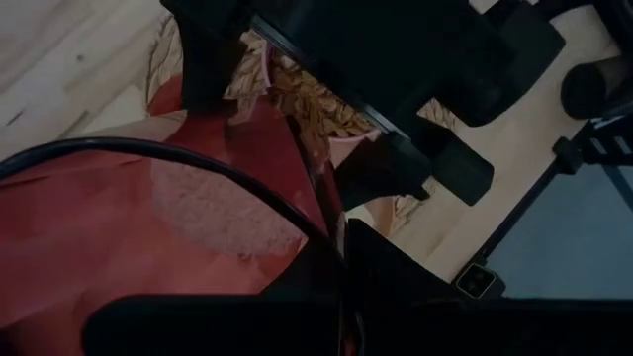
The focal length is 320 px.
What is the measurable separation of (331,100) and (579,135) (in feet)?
1.40

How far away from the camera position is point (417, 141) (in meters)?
0.15

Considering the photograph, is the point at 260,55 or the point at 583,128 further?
the point at 583,128

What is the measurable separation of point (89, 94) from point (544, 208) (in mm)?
620

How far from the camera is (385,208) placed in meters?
0.39

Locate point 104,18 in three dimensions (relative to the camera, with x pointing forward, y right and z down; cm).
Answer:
(32.0, -21.6, -16.4)

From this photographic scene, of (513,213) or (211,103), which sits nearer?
(211,103)

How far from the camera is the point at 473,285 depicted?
438mm

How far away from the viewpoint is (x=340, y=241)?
88 millimetres

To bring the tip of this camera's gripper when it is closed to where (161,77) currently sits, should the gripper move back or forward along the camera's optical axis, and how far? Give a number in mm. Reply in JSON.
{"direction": "forward", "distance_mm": 225}

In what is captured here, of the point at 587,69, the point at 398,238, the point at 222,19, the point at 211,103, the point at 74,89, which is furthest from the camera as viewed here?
the point at 587,69

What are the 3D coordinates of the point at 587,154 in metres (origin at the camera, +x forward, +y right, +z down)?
(0.501, 0.426, -0.041)

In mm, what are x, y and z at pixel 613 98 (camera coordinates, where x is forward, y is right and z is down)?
(462, 430, -120)

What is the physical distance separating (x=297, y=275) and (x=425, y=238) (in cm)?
40.6

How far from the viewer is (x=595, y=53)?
482 mm

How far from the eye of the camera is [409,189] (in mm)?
154

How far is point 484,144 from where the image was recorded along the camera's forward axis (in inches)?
17.57

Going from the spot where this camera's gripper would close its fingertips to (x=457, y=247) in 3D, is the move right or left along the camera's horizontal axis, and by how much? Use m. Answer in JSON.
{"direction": "right", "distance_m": 0.187}

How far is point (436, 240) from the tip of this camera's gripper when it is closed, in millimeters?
372

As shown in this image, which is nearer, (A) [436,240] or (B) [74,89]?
(B) [74,89]

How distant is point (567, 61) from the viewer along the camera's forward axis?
47.0 cm

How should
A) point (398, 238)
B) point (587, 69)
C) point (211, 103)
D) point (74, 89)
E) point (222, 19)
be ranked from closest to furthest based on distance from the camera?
point (222, 19) < point (211, 103) < point (74, 89) < point (398, 238) < point (587, 69)

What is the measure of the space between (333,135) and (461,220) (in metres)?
0.25

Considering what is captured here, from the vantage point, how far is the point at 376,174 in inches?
6.28

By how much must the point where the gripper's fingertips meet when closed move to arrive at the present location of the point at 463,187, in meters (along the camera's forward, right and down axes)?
(0.041, 0.058, -0.016)

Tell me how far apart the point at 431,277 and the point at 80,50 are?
392mm

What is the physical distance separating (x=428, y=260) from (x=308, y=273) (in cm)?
41.6
